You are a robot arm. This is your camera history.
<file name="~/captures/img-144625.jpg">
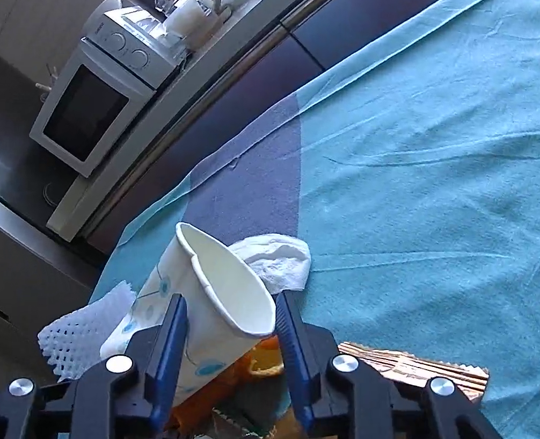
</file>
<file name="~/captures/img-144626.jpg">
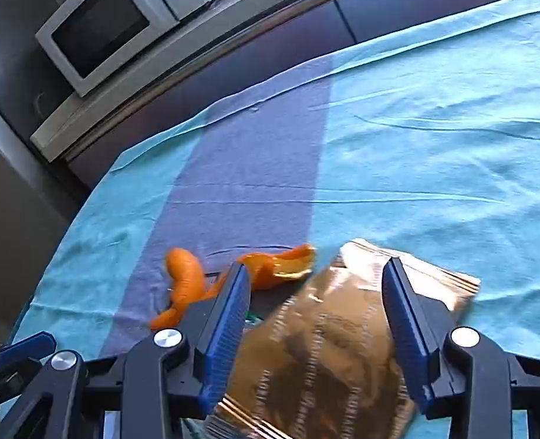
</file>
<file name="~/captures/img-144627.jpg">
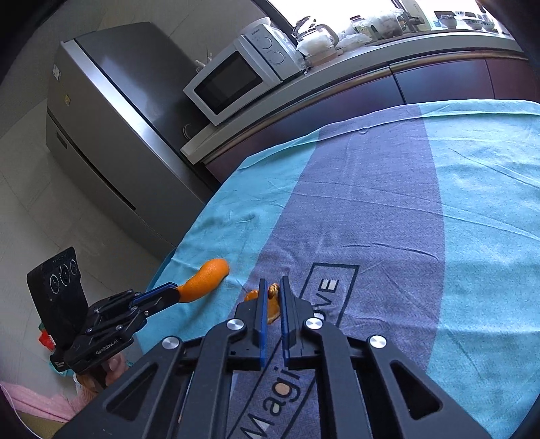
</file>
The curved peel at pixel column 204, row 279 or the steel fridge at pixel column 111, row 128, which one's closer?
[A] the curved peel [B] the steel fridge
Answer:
[A]
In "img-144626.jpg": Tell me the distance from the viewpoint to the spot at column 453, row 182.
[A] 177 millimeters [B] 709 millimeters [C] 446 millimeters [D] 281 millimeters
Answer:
[A]
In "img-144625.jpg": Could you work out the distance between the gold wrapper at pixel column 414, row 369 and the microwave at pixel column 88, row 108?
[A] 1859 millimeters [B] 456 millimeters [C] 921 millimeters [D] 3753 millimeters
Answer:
[C]
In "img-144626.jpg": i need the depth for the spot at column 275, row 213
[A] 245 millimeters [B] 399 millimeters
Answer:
[A]
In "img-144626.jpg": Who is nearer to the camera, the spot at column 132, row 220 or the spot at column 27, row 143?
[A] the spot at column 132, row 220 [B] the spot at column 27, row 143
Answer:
[A]
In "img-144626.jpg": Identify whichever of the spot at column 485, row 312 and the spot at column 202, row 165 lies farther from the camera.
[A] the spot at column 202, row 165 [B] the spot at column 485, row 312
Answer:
[A]
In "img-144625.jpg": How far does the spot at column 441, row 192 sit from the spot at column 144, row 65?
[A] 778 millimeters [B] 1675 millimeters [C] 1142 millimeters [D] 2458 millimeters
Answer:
[A]
